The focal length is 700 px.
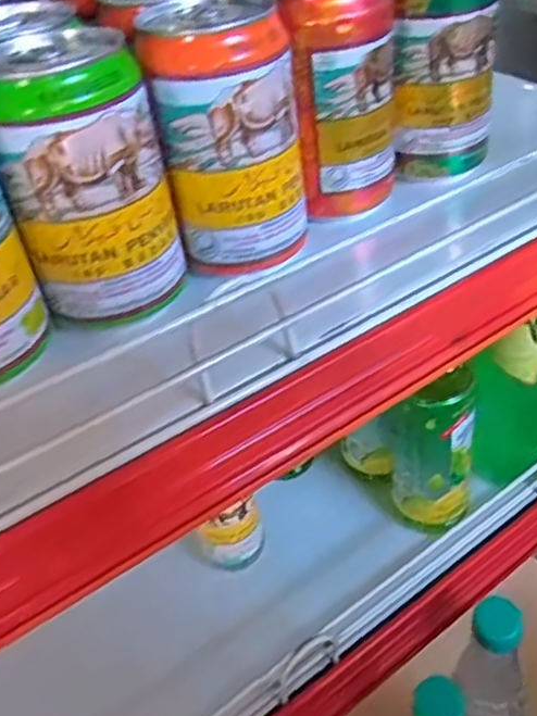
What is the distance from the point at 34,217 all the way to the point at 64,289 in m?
0.034

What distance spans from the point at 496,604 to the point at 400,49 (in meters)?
0.340

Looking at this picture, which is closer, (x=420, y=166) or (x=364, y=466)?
(x=420, y=166)

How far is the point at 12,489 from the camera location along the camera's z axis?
0.304 meters

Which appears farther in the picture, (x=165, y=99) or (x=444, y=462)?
(x=444, y=462)

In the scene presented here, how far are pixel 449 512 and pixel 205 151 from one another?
31.5cm

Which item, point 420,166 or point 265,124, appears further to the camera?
point 420,166

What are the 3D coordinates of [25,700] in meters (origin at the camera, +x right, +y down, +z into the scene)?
(-0.156, 0.219, 0.472)

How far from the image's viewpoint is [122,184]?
271 millimetres

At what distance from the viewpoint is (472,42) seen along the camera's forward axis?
33.3 cm

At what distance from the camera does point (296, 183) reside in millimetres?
314

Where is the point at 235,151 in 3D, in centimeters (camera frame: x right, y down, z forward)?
(-1.4, -8.6, 28.7)

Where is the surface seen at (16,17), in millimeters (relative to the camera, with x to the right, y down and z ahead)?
(-113, -153, 312)

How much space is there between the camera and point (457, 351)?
32.7 centimetres

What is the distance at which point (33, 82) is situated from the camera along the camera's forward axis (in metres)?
0.254

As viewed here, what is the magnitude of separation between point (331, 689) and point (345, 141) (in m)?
0.344

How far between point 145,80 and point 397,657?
39.1cm

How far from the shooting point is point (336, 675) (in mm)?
466

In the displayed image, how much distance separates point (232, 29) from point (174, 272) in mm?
103

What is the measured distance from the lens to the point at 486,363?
0.462 meters

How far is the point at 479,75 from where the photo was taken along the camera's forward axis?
34.7cm

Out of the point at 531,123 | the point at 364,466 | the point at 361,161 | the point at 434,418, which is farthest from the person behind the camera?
the point at 364,466

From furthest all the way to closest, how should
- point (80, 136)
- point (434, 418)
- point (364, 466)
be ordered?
point (364, 466)
point (434, 418)
point (80, 136)
